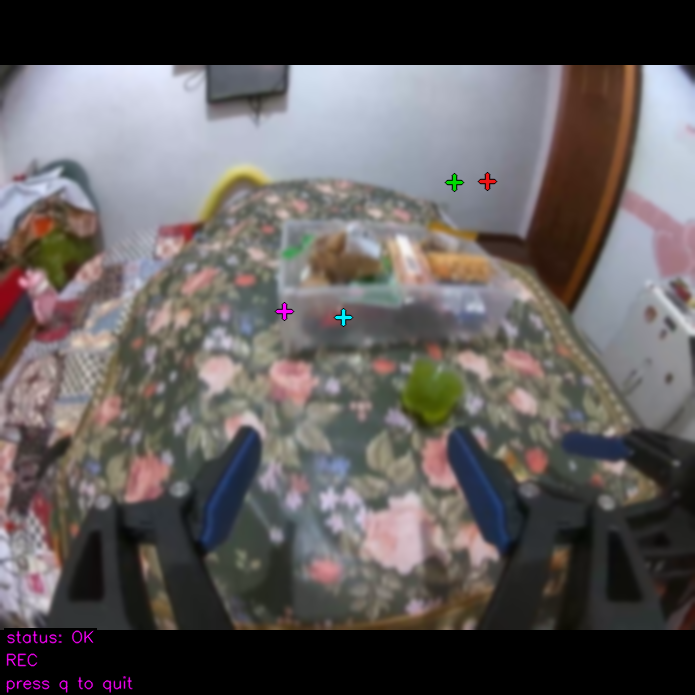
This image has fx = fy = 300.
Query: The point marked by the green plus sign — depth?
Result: About 1.657 metres
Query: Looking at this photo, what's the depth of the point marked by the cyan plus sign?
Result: About 0.269 metres
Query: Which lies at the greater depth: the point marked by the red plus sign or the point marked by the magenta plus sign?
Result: The point marked by the red plus sign
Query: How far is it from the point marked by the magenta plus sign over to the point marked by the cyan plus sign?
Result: About 0.054 metres
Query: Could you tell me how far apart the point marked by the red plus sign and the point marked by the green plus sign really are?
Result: About 0.292 metres
